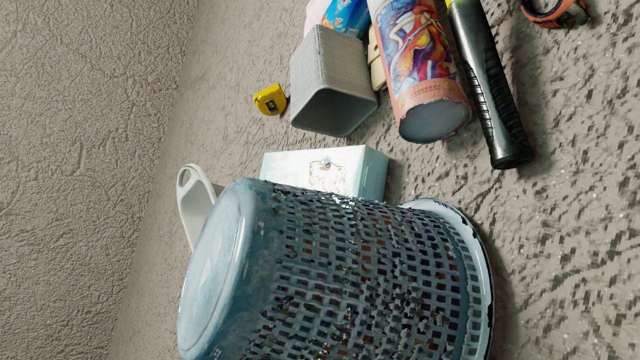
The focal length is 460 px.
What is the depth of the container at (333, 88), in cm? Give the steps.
Endpoints: (333, 30), (333, 137)
True span: about 14.2 cm
Span in the image = 137 - 30 = 107 px
Depth = focal length * true span / span in the image = 460 * 14.2 / 107 = 61.0 cm
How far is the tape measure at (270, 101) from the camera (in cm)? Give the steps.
Endpoints: (257, 108), (284, 94)
True span: about 5.8 cm
Span in the image = sqrt((284 - 257)^2 + (108 - 94)^2) = 30 px
Depth = focal length * true span / span in the image = 460 * 5.8 / 30 = 88.9 cm
